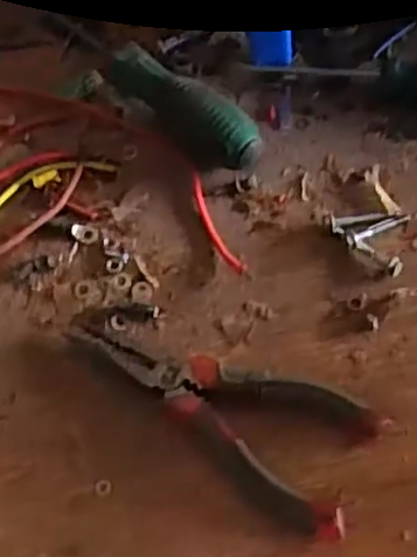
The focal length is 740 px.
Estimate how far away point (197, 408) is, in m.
0.329
